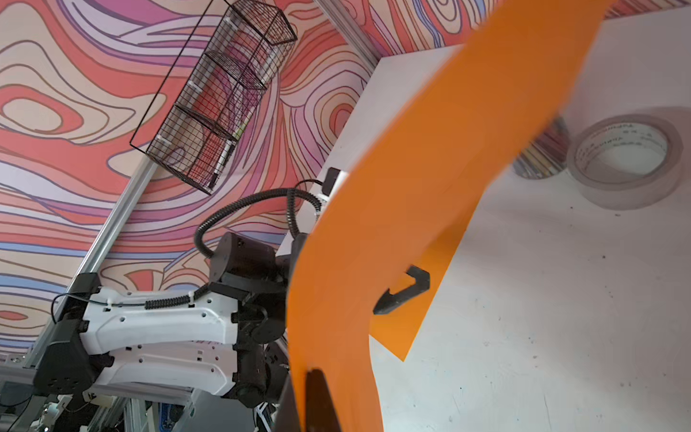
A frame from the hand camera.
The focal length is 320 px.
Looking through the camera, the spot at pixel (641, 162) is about 430 mm away.
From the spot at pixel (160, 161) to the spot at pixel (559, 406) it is 741 mm.
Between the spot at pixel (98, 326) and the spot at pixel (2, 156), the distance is 441 mm.
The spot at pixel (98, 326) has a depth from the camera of 337 mm.
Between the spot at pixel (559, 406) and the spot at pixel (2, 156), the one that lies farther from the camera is the spot at pixel (2, 156).
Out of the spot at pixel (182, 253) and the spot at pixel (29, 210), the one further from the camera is the spot at pixel (182, 253).
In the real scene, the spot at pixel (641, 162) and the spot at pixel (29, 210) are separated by 976 mm, point to point.
